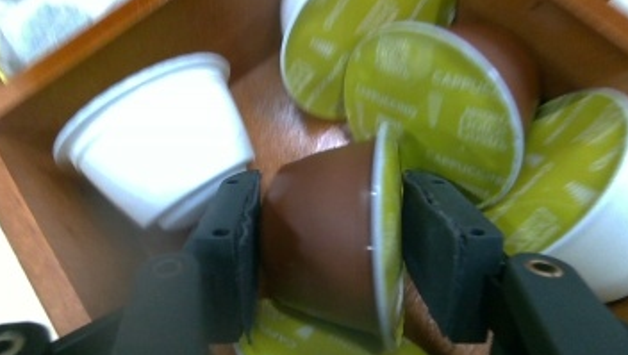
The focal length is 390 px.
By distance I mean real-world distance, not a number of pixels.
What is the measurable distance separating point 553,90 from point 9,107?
0.441 ft

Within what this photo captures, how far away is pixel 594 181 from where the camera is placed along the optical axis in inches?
3.00

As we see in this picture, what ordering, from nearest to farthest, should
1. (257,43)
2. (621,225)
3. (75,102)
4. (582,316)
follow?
(582,316) < (621,225) < (75,102) < (257,43)

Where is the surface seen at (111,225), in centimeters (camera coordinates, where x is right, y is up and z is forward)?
(-6.0, -1.4, 11.1)

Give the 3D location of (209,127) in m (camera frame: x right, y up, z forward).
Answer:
(-0.026, 0.012, 0.095)

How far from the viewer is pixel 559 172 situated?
0.280ft

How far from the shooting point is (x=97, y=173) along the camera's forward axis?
9.0cm

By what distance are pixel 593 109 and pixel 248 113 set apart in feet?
0.325

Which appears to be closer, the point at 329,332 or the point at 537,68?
the point at 329,332

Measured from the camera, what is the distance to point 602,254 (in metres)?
0.077

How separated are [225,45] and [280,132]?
0.034m

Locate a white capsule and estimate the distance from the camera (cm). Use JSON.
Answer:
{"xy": [157, 147], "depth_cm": 8.9}

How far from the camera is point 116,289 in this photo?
0.090m

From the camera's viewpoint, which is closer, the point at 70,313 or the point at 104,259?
the point at 70,313

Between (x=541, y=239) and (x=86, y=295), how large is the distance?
0.293ft

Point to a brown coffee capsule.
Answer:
(327, 232)

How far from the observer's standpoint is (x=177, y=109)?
0.091 m

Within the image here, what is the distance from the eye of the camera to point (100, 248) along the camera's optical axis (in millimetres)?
96

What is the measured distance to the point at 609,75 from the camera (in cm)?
8.9
